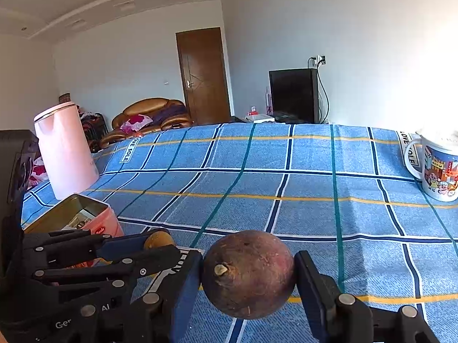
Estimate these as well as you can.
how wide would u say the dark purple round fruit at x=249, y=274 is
4.6 cm.
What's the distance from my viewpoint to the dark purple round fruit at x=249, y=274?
9.5 cm.
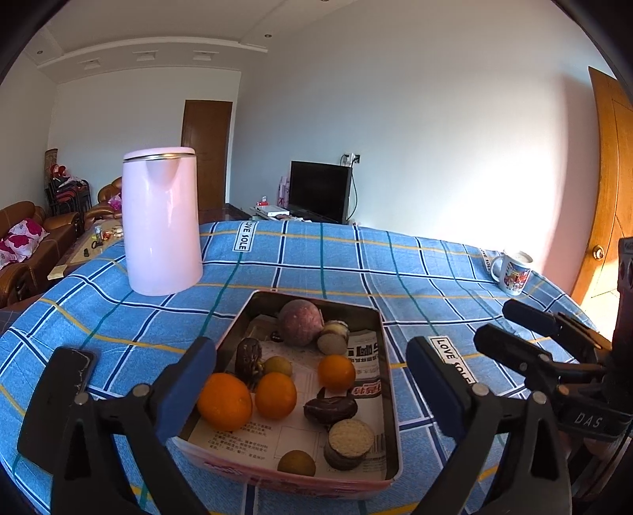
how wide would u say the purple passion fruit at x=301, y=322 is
5.0 cm.
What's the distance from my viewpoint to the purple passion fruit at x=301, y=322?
24.3 cm.
